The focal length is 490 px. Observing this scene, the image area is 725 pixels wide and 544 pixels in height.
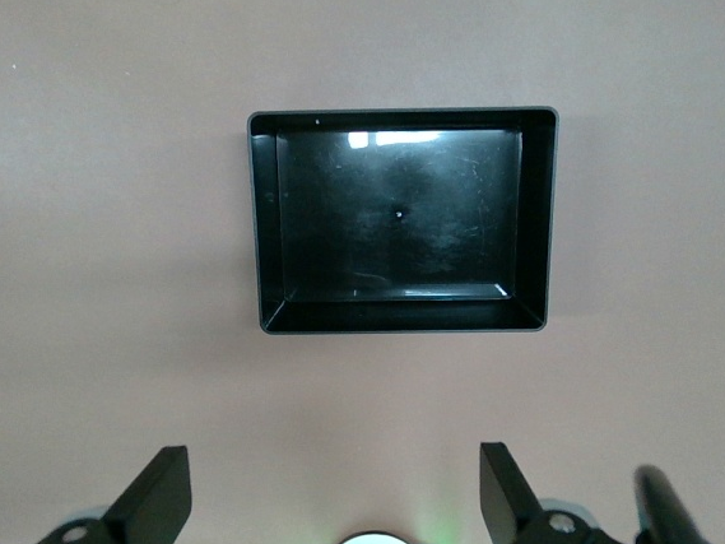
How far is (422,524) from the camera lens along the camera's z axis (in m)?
0.724

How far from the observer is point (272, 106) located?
1.972 ft

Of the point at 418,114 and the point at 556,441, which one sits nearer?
the point at 418,114

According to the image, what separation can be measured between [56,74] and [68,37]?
0.152ft

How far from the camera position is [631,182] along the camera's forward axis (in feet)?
1.982

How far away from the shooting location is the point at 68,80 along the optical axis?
0.602m

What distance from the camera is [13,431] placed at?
71.4 centimetres

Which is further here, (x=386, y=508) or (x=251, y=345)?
(x=386, y=508)

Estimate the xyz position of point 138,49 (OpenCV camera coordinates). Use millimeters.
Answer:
(-270, -268, 591)

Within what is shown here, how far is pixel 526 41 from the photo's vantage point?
22.55 inches

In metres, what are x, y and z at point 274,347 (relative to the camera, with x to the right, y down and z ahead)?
(-0.119, 0.102, 0.670)

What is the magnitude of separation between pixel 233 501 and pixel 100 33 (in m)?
0.652

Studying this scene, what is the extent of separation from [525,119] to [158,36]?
0.442 meters

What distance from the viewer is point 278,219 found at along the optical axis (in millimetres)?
622

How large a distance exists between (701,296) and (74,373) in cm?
85.4

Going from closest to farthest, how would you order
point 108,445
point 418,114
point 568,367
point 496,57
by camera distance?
point 418,114
point 496,57
point 568,367
point 108,445

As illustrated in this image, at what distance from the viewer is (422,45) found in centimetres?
57.9

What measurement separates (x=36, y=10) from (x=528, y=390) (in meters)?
0.781

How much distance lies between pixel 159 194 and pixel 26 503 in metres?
0.525

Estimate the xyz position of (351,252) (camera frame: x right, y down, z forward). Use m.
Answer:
(-0.015, -0.025, 0.638)

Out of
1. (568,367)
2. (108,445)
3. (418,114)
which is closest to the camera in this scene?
(418,114)

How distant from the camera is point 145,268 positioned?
0.652 m

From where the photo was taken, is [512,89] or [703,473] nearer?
[512,89]
